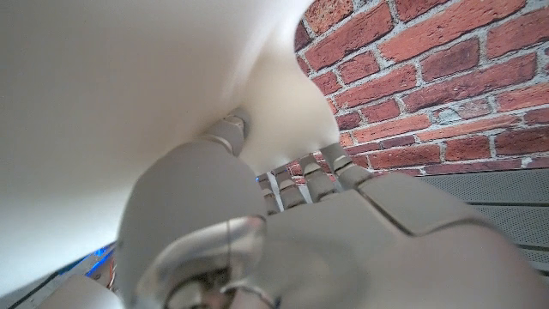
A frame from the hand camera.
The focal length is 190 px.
[INFO] camera depth of pixel x=495, y=142 (millimetres): 470
[INFO] pixel x=328, y=37 camera depth (millimetres): 416
[INFO] estimated depth of pixel x=487, y=44 (millimetres): 334
[INFO] pixel x=368, y=134 depth value (millimetres): 590
[INFO] pixel x=442, y=144 distance to camera (millimetres): 532
